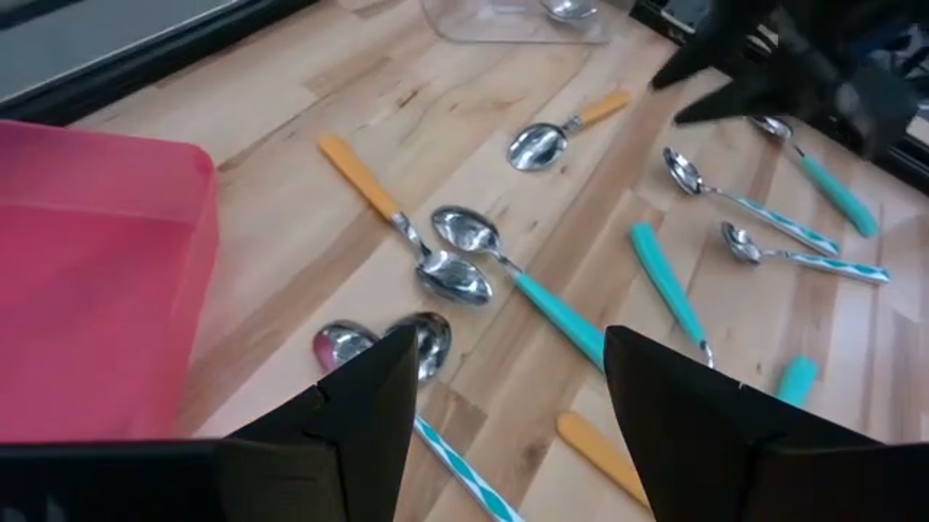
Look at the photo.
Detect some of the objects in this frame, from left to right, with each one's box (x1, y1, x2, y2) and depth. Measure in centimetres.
- pink plastic bin: [0, 122, 218, 442], 29.5 cm
- spoon with teal handle: [314, 312, 524, 522], 29.9 cm
- spoon with orange handle: [318, 135, 492, 306], 33.1 cm
- spoon with teal handle: [431, 206, 604, 371], 36.8 cm
- spoon with orange handle: [507, 90, 631, 171], 44.0 cm
- spoon with orange handle: [556, 412, 650, 508], 30.9 cm
- spoon with teal handle: [630, 222, 716, 368], 39.8 cm
- spoon with teal handle: [663, 148, 839, 257], 45.6 cm
- spoon with teal handle: [721, 222, 890, 284], 42.6 cm
- spoon with teal handle: [775, 355, 819, 407], 36.9 cm

